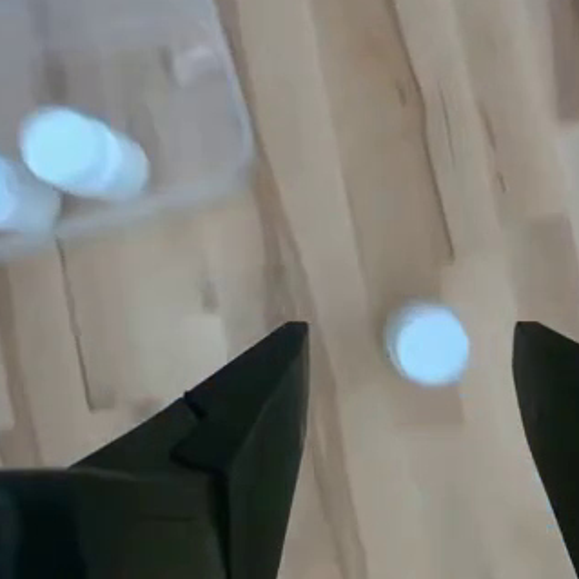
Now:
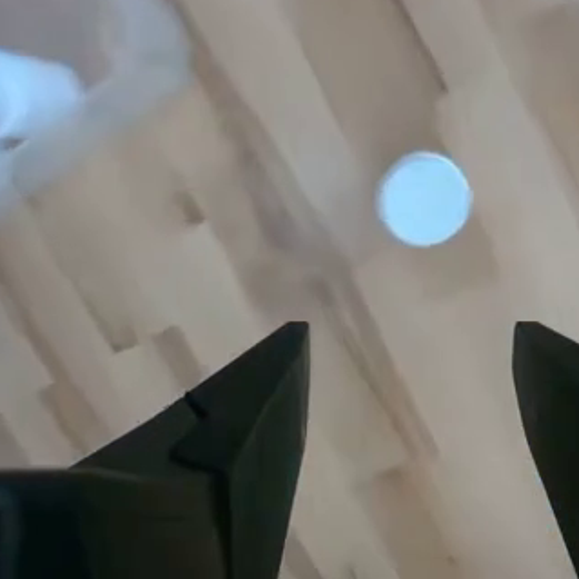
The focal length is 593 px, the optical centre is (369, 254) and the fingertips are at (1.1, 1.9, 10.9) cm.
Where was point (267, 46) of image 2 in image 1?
[320, 183]
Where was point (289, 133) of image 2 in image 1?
[317, 257]
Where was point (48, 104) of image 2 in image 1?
[128, 178]
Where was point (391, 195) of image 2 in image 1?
[392, 333]
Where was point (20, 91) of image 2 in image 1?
[114, 162]
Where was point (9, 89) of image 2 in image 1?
[107, 158]
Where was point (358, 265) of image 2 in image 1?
[344, 391]
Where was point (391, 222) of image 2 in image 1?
[387, 357]
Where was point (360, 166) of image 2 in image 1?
[369, 301]
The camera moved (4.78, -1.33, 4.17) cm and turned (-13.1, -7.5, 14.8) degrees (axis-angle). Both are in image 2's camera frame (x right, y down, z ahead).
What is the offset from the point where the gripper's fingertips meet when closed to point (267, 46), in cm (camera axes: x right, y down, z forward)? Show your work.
In image 1: (320, 183)
Lens distortion: small
With the camera's turn undone = (320, 183) rotated by (13.1, 7.5, -14.8) degrees = (361, 47)
Parallax in x = 361 − 267 = 94 px
Pixels from centre = 361 − 369 = -8 px
Depth = (focal length × move right − pixels from centre × move ahead) / parallax = (593 × 4.78 − (-8) × 4.17) / 94 = (2834.54 − (-33.36)) / 94 = 2867.9 / 94 = 30.5 cm
Right of the camera = (x − centre x) × depth / focal length = (267 − 369) × 30.5 / 593 = -5.2 cm
Down from the camera = (y − centre y) × depth / focal length = (46 − 254) × 30.5 / 593 = -10.7 cm
Offset = (right, down, depth) − fingertips = (-5.2, -10.7, 30.5) − (1.1, 1.9, 10.9) = (-6.3, -12.6, 19.6) cm
Between the fingers? no
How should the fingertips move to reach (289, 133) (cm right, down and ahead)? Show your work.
In image 1: (317, 257)
Lens distortion: small
With the camera's turn undone = (317, 257) rotated by (13.1, 7.5, -14.8) degrees = (379, 124)
Parallax in x = 379 − 289 = 90 px
Pixels from centre = 379 − 369 = 10 px
Depth = (focal length × move right − pixels from centre × move ahead) / parallax = (593 × 4.78 − 10 × 4.17) / 90 = (2834.54 − 41.7) / 90 = 2792.84 / 90 = 31.0 cm
Right of the camera = (x − centre x) × depth / focal length = (289 − 369) × 31.0 / 593 = -4.2 cm
Down from the camera = (y − centre y) × depth / focal length = (133 − 254) × 31.0 / 593 = -6.3 cm
Offset = (right, down, depth) − fingertips = (-4.2, -6.3, 31.0) − (1.1, 1.9, 10.9) = (-5.3, -8.2, 20.1) cm
Between the fingers? no
